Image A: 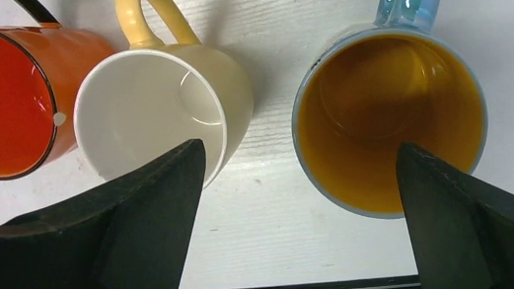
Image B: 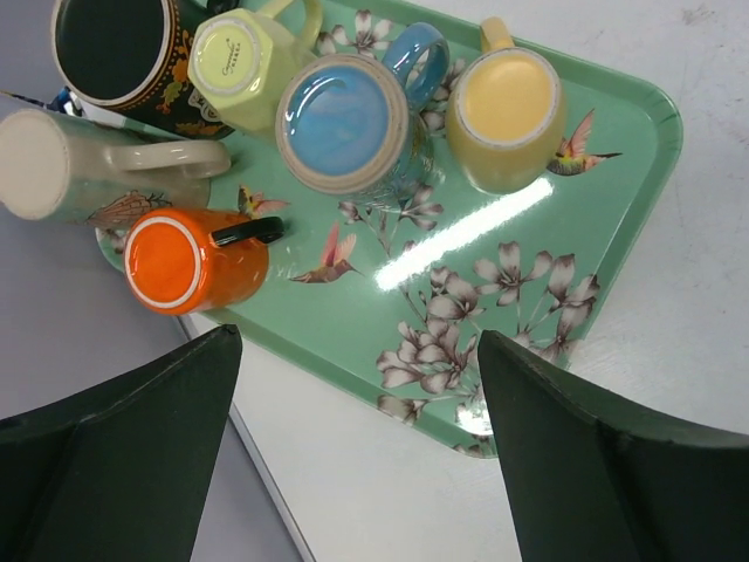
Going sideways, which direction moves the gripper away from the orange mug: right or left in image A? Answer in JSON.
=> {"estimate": "right"}
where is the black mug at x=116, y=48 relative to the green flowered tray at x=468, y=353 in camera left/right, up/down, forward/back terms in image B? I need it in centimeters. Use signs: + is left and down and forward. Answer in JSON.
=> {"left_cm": 25.5, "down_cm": -21.8, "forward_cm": -6.6}
